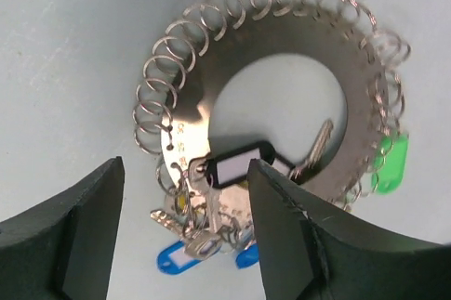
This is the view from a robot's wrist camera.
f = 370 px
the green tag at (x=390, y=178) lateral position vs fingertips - right 14.4 cm
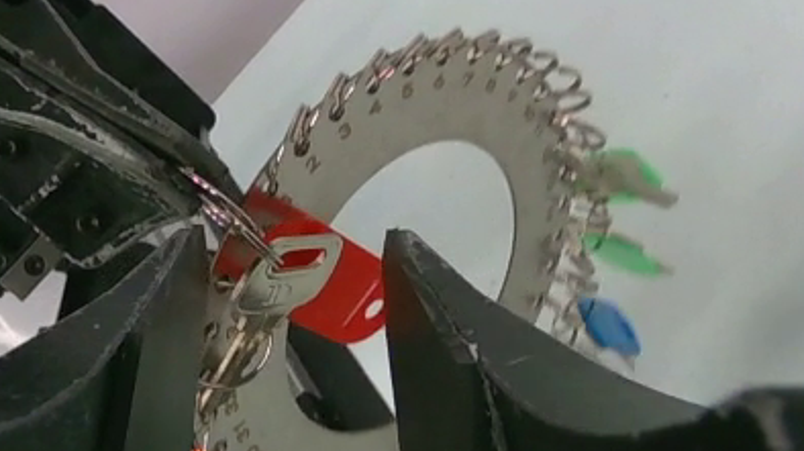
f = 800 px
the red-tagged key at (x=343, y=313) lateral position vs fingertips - right 1.1 cm
